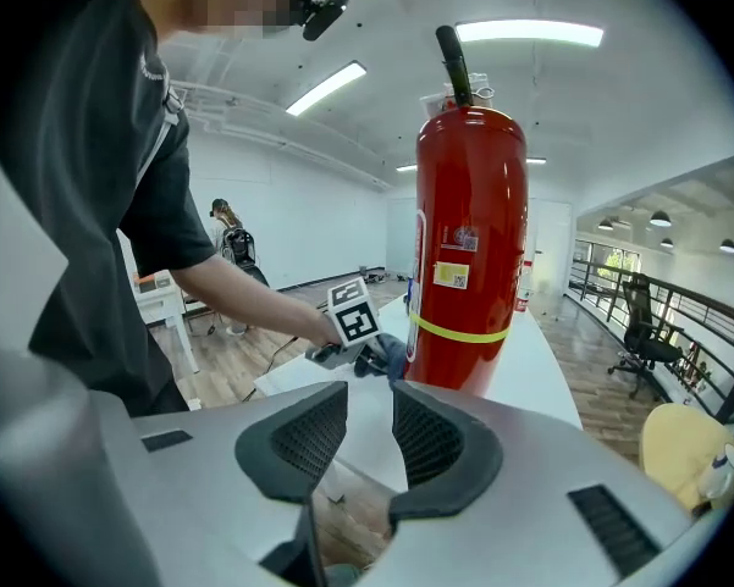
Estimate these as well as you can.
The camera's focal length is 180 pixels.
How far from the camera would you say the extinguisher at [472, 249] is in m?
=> The camera sees the extinguisher at [472, 249] at a depth of 0.15 meters.
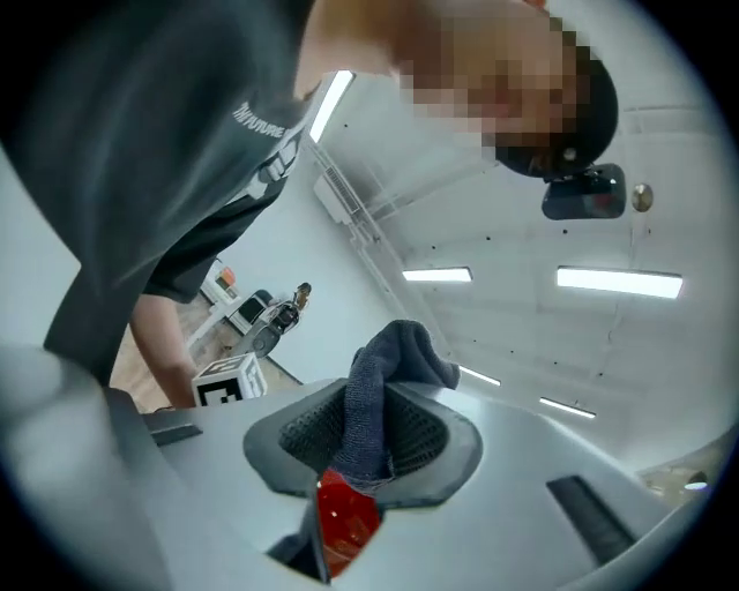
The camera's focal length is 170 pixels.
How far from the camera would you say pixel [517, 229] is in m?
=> The camera sees pixel [517, 229] at a depth of 1.81 meters.
